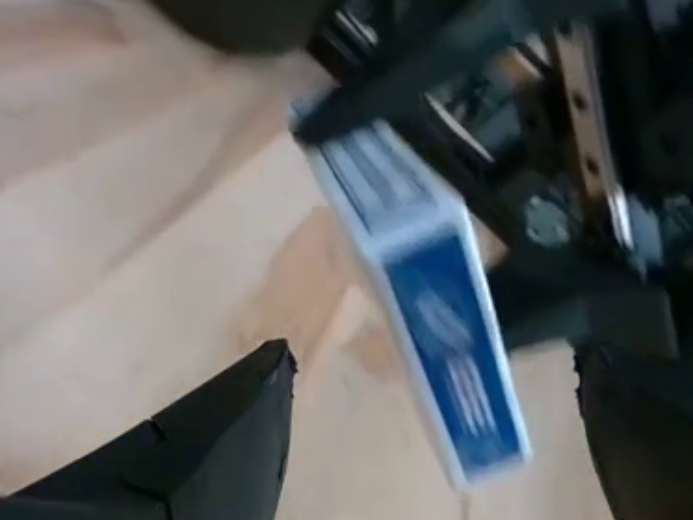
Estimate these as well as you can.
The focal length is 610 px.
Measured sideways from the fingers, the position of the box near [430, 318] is 3 mm left.
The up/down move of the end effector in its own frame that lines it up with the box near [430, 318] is 11 mm up.
